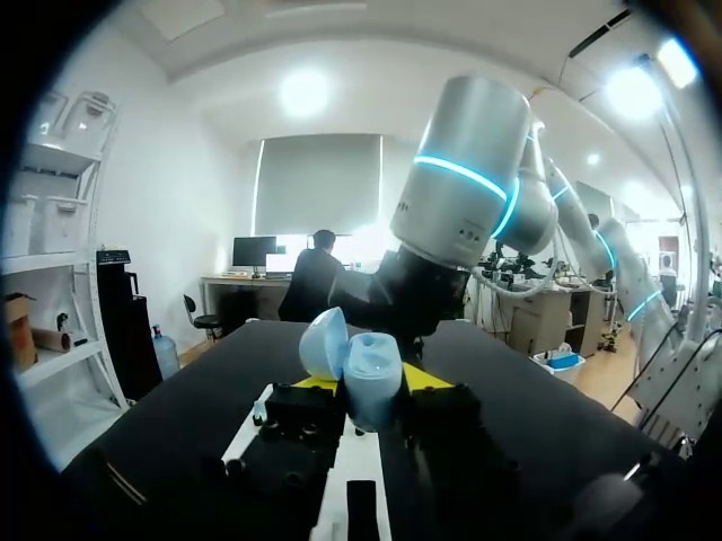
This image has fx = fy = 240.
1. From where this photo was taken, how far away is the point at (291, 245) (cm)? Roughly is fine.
around 268 centimeters
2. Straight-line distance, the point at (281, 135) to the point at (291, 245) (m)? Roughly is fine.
around 1.47 meters
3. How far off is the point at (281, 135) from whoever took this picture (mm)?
around 2510 millimeters
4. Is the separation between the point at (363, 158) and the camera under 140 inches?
yes
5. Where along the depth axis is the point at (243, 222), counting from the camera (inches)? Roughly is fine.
around 104 inches
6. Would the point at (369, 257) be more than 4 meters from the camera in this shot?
no
